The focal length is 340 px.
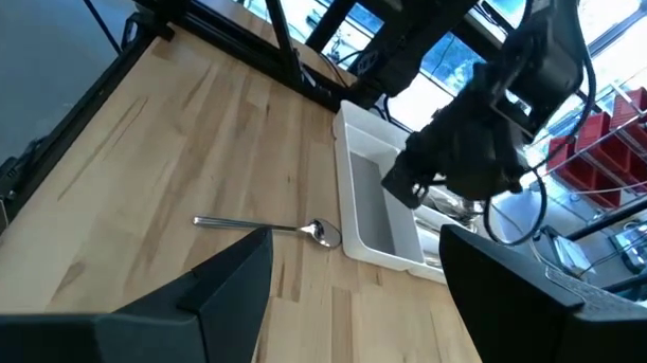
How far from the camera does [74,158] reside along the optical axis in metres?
0.34

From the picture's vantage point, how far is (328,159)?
1.885 ft

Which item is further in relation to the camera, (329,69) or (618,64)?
(618,64)

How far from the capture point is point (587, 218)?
140.04 inches

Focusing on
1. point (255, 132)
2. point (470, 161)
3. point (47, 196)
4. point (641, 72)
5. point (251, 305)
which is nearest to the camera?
point (251, 305)

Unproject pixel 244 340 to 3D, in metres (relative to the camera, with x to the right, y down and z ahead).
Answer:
(-0.018, 0.036, 0.078)

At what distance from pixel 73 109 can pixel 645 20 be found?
445.9cm

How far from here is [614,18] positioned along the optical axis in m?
3.20

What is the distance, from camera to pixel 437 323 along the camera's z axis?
49.7 cm

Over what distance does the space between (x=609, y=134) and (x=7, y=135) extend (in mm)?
4047

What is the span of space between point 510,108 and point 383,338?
0.30 meters

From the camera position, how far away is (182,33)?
548 mm

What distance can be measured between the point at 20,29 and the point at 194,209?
28.6 cm

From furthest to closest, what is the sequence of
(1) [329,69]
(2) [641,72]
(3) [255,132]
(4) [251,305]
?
(2) [641,72] → (1) [329,69] → (3) [255,132] → (4) [251,305]

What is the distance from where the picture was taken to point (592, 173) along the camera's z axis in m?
3.34

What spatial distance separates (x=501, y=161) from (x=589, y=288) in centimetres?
30.6

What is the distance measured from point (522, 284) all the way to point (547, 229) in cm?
340.6

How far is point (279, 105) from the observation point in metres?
0.58

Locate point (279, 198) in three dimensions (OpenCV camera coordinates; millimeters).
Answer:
(-59, 23, 462)

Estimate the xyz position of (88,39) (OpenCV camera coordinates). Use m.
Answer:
(-0.299, -0.181, 0.437)

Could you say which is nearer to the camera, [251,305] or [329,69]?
[251,305]

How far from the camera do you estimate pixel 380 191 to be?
23.65 inches

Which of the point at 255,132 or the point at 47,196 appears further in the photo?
the point at 255,132
